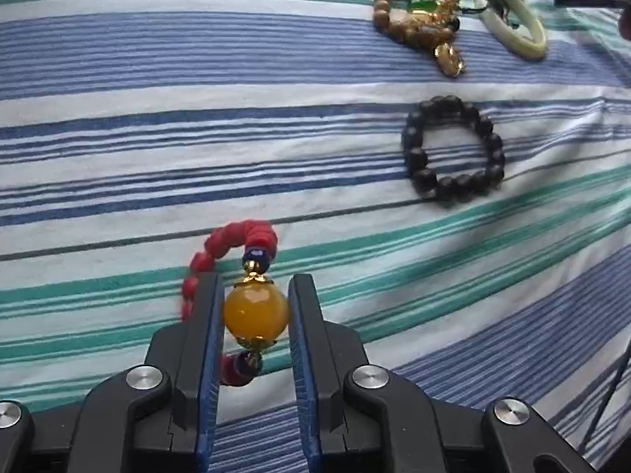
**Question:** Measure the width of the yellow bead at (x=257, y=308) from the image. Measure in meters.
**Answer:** 0.016 meters

